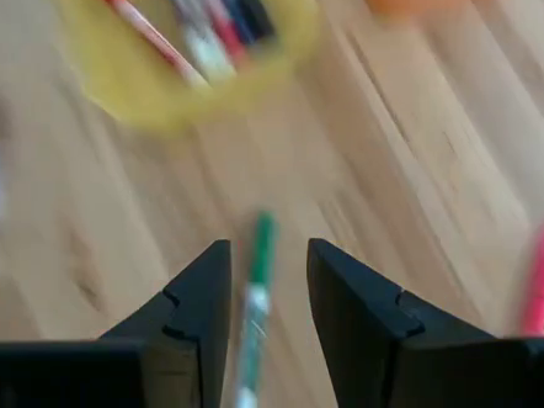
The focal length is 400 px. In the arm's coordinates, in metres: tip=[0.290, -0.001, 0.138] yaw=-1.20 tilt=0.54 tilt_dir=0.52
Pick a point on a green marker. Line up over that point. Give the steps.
Green marker: pixel (259, 274)
Spot straight below the gripper: (269, 257)
Error right in the image ≈ -0.007 m
Error up in the image ≈ -0.010 m
Image right, in the arm's axes = (cos(yaw), sin(yaw)) = (cos(-1.20), sin(-1.20)) = (0.362, -0.932)
Image up, in the arm's axes = (-sin(yaw), cos(yaw)) = (0.932, 0.362)
Move = error right × image right + error up × image up = -0.007 × (0.362, -0.932) + (-0.010) × (0.932, 0.362) = (-0.012, 0.003) m
New position = tip + move = (0.290, -0.001) + (-0.012, 0.003) = (0.278, 0.002) m
Distance to move = √((-0.012)² + 0.003²) = 0.012 m
Lined up before moving (within 0.02 m)? 0.012 < 0.02, so yes
